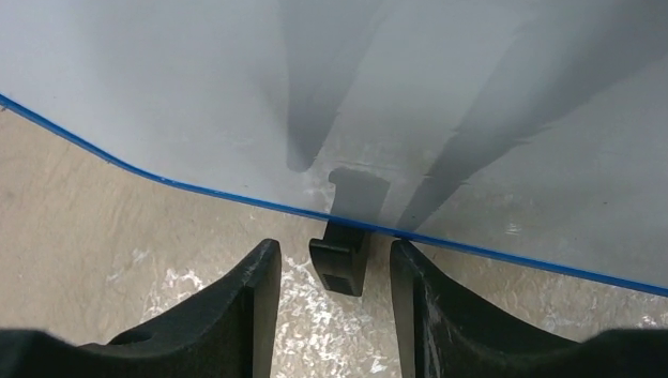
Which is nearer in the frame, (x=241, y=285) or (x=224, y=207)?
(x=241, y=285)

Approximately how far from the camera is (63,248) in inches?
8.29

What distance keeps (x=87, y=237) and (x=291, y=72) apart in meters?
0.16

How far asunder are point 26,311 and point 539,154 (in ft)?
0.78

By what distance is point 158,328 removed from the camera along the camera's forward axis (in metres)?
0.08

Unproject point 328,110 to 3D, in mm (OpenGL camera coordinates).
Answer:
(-1, 16, -94)

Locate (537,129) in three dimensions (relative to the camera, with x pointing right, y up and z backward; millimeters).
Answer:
(37, 11, -84)

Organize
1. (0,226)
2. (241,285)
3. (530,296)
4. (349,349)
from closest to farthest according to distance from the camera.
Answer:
(241,285)
(530,296)
(349,349)
(0,226)

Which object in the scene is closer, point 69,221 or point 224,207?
point 224,207

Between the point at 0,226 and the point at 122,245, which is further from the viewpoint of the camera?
the point at 0,226

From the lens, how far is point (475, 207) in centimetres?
11.8

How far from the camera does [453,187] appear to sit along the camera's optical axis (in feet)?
0.36

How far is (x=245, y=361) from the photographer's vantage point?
0.10 metres

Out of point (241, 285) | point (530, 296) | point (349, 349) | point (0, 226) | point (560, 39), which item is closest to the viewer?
point (560, 39)

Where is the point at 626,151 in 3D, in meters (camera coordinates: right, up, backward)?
(0.053, 0.007, -0.083)

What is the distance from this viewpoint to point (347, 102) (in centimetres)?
9.0

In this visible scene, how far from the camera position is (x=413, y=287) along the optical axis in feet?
0.33

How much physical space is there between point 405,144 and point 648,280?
0.322ft

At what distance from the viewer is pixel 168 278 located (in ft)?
0.63

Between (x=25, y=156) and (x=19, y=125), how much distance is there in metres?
0.01

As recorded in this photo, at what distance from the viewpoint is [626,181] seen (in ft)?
0.30

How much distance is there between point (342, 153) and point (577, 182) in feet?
0.17

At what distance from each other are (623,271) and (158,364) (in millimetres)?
132
